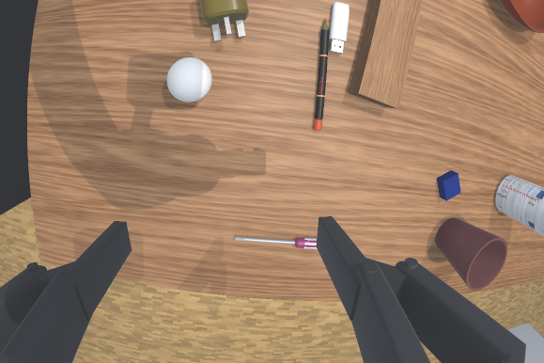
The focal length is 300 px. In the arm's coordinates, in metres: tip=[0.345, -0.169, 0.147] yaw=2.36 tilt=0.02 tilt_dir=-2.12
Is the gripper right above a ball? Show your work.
Ball: pixel (189, 79)
Where the gripper would land: (231, 159)
Gap right in the picture: about -0.032 m
Gap up in the picture: about 0.076 m
Picture right, in the arm's axes = (cos(yaw), sin(yaw)) = (cos(2.36), sin(2.36)) = (-0.710, 0.704)
Picture up, in the arm's axes = (-sin(yaw), cos(yaw)) = (-0.704, -0.710)
Move = gap right * picture right + gap up * picture up = -0.032 * (-0.710, 0.704) + 0.076 * (-0.704, -0.710) = (-0.031, -0.076) m
Target = tip + move = (0.345, -0.169) + (-0.031, -0.076) = (0.314, -0.245) m
Length of the move = sqrt((-0.031)^2 + (-0.076)^2) = 0.082 m
Lined up (within 0.02 m)? 0.082 >= 0.02, so no
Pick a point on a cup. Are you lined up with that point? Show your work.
Cup: pixel (465, 249)
Where the gripper would land: (231, 159)
Gap right in the picture: about 0.246 m
Gap up in the picture: about -0.086 m
Picture right, in the arm's axes = (cos(yaw), sin(yaw)) = (cos(2.36), sin(2.36)) = (-0.710, 0.704)
Picture up, in the arm's axes = (-sin(yaw), cos(yaw)) = (-0.704, -0.710)
Move = gap right * picture right + gap up * picture up = 0.246 * (-0.710, 0.704) + (-0.086) * (-0.704, -0.710) = (-0.114, 0.234) m
Target = tip + move = (0.345, -0.169) + (-0.114, 0.234) = (0.231, 0.065) m
Length of the move = sqrt((-0.114)^2 + 0.234^2) = 0.260 m
Lined up (within 0.02 m)? 0.260 >= 0.02, so no
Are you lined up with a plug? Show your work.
Plug: pixel (224, 4)
Where the gripper would land: (231, 159)
Gap right in the picture: about -0.002 m
Gap up in the picture: about 0.138 m
Picture right, in the arm's axes = (cos(yaw), sin(yaw)) = (cos(2.36), sin(2.36)) = (-0.710, 0.704)
Picture up, in the arm's axes = (-sin(yaw), cos(yaw)) = (-0.704, -0.710)
Move = gap right * picture right + gap up * picture up = -0.002 * (-0.710, 0.704) + 0.138 * (-0.704, -0.710) = (-0.096, -0.099) m
Target = tip + move = (0.345, -0.169) + (-0.096, -0.099) = (0.249, -0.268) m
Length of the move = sqrt((-0.096)^2 + (-0.099)^2) = 0.138 m
Lined up (within 0.02 m)? 0.138 >= 0.02, so no
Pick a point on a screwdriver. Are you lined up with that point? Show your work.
Screwdriver: pixel (296, 242)
Where the gripper would land: (231, 159)
Gap right in the picture: about 0.065 m
Gap up in the picture: about -0.087 m
Picture right, in the arm's axes = (cos(yaw), sin(yaw)) = (cos(2.36), sin(2.36)) = (-0.710, 0.704)
Picture up, in the arm's axes = (-sin(yaw), cos(yaw)) = (-0.704, -0.710)
Move = gap right * picture right + gap up * picture up = 0.065 * (-0.710, 0.704) + (-0.087) * (-0.704, -0.710) = (0.015, 0.108) m
Target = tip + move = (0.345, -0.169) + (0.015, 0.108) = (0.360, -0.061) m
Length of the move = sqrt(0.015^2 + 0.108^2) = 0.109 m
Lined up (within 0.02 m)? 0.109 >= 0.02, so no
